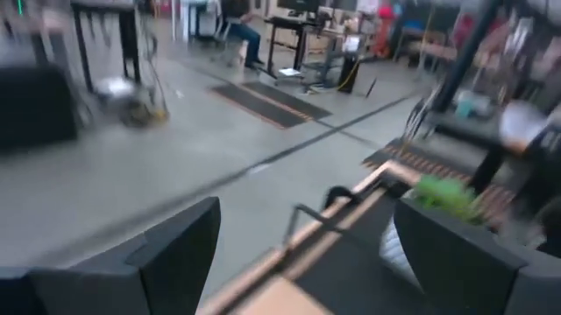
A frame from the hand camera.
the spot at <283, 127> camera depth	294.3 centimeters
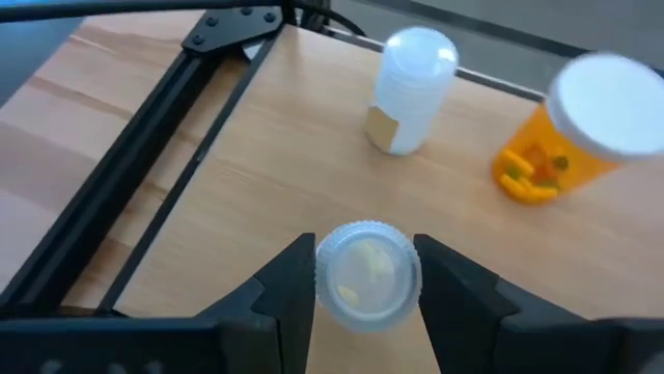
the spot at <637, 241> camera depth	17.4 centimeters
